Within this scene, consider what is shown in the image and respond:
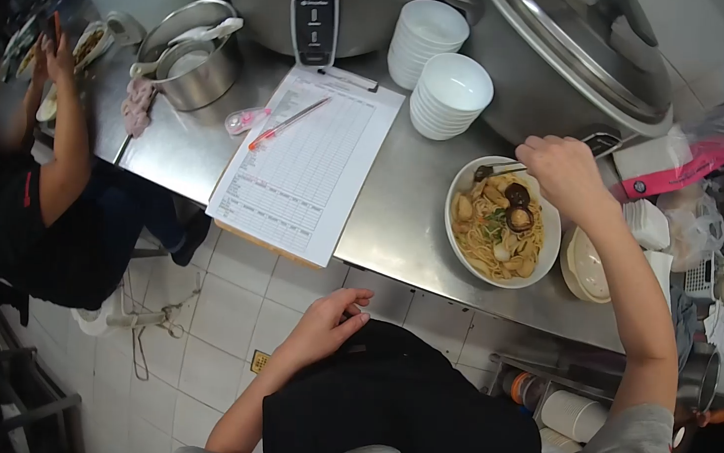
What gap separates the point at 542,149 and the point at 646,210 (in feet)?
1.51

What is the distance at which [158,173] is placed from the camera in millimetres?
444

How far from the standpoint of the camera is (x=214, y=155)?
17.84 inches

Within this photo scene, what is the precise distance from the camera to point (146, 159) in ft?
1.48

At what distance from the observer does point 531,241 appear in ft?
1.38

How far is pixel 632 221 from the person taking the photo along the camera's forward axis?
482 millimetres

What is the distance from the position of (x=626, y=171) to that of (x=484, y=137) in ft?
1.25

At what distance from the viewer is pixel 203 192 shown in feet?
1.46

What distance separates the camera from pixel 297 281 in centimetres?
122.7

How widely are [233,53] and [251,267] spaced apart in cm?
91.9

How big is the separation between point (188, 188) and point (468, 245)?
462 millimetres

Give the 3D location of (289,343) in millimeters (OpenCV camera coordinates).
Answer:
(-90, 137, 340)

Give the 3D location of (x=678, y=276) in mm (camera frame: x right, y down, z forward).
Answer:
(912, 127, 509)

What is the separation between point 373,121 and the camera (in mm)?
496

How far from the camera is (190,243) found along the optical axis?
1139 mm

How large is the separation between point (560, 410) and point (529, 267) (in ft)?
2.06

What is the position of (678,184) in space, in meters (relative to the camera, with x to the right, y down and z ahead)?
(0.659, -0.111, 0.374)

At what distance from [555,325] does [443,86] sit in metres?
0.47
